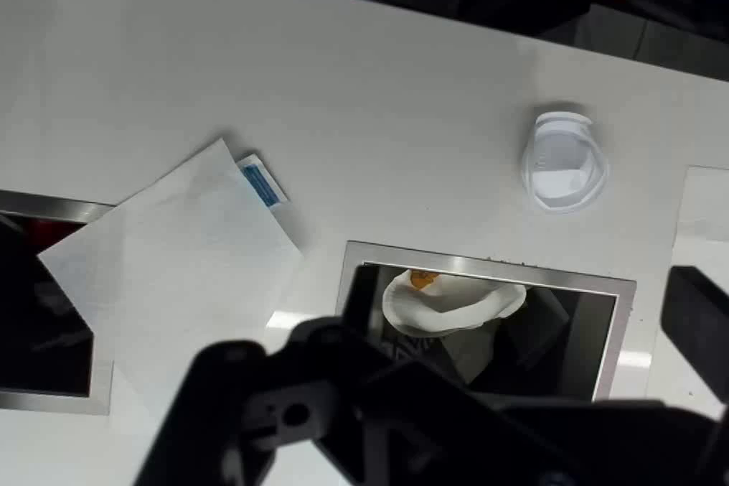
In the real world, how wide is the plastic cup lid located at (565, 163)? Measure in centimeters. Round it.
That'd be about 8 cm.
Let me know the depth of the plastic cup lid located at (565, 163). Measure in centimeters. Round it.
About 48 cm from the camera.
